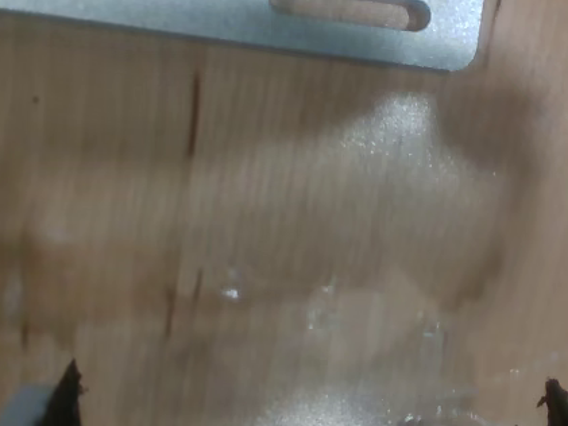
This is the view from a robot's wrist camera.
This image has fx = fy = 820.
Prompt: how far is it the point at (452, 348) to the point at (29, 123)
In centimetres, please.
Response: The Euclidean distance from the point at (452, 348) to the point at (29, 123) measures 9.9 cm.

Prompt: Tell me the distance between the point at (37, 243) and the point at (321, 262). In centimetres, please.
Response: The direct distance between the point at (37, 243) and the point at (321, 262) works out to 5.7 cm.

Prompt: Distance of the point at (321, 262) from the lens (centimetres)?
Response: From the lens, the point at (321, 262) is about 17.2 cm away.

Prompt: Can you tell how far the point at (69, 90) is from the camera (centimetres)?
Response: Looking through the camera, the point at (69, 90) is about 16.2 cm away.

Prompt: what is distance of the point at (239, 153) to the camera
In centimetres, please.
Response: From the lens, the point at (239, 153) is about 16.7 cm away.

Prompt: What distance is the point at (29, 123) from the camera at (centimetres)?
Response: The camera depth at the point at (29, 123) is 16.2 cm.

